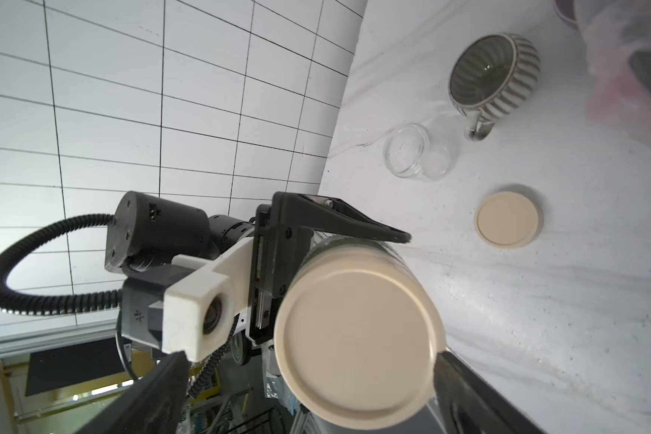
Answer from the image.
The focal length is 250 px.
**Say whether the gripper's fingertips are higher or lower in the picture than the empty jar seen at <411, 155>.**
lower

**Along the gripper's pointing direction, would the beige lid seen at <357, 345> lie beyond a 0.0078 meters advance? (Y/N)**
Y

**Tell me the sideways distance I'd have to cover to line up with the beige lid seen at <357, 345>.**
0.022 meters right

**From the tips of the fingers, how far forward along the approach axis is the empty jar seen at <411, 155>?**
around 0.353 meters

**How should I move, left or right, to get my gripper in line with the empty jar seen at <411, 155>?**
right

